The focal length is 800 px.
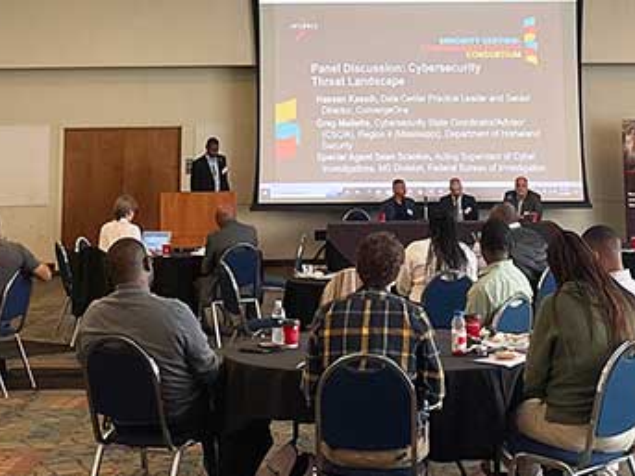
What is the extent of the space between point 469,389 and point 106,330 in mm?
1288

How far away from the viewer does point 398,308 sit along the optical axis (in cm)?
248

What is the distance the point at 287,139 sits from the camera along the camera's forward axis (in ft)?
34.9

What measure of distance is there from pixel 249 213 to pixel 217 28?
102 inches

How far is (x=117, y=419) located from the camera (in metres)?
2.93

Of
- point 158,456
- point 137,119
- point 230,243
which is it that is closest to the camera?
point 158,456

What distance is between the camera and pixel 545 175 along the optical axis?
10.3m

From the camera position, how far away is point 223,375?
3.03 metres

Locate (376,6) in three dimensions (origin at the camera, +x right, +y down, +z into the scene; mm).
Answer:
(791, -3056, 10541)

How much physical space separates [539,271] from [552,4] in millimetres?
5571

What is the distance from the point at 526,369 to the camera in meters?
2.50

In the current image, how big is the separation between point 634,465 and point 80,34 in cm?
1046

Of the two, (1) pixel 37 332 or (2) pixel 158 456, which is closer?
(2) pixel 158 456

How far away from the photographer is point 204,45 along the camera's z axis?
11.3 metres

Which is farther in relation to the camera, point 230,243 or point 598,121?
point 598,121

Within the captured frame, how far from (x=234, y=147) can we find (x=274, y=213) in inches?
43.5

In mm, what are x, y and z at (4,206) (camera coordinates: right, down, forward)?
(-4330, -442, 11944)

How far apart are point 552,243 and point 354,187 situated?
318 inches

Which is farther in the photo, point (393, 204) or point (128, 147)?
point (128, 147)

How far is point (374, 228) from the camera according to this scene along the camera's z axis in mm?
7733

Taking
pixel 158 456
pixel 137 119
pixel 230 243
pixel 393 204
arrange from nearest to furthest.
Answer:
pixel 158 456, pixel 230 243, pixel 393 204, pixel 137 119

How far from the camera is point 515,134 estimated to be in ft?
34.0

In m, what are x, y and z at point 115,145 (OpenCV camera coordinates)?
(-2.79, -1.30, 11.75)
